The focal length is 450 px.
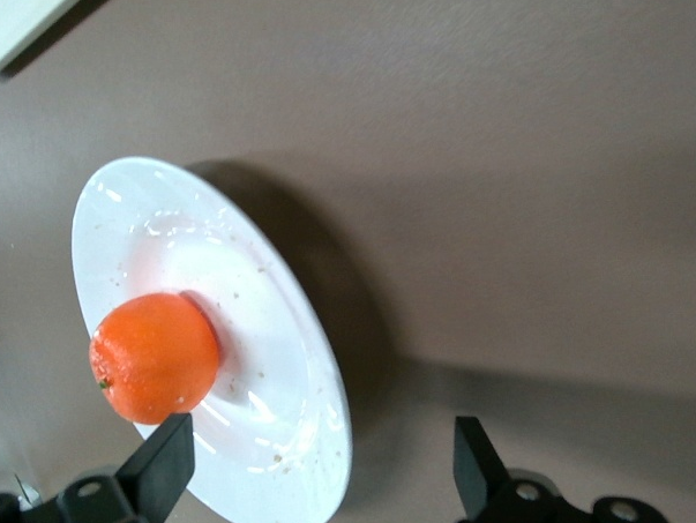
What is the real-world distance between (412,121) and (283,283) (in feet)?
0.28

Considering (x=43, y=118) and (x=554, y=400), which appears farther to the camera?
(x=43, y=118)

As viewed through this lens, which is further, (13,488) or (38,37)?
(13,488)

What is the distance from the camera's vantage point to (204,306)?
27.5 cm

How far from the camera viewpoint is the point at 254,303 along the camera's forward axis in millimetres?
244

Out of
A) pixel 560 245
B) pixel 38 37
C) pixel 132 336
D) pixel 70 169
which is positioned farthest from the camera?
pixel 70 169

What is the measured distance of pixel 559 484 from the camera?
175 millimetres

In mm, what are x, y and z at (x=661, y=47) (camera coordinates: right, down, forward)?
(84, -57, 117)

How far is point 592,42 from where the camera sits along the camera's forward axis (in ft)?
0.41

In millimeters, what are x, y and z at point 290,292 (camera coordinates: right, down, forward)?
(-24, 13, 188)

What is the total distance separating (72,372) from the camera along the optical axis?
46.5cm

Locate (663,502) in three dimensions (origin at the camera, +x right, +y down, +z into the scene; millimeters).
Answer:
(111, 85, 153)

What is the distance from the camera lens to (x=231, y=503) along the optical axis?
0.28 metres

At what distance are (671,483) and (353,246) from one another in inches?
5.72

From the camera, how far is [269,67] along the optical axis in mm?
195

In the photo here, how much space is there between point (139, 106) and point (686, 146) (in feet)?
0.86

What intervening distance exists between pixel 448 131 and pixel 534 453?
132 millimetres

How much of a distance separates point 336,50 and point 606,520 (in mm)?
170

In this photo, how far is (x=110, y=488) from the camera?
107mm

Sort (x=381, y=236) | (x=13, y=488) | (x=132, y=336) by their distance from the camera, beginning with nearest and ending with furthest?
1. (x=381, y=236)
2. (x=132, y=336)
3. (x=13, y=488)

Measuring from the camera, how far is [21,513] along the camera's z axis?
4.14 inches

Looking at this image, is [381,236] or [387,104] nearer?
[387,104]

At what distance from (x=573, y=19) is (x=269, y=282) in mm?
166
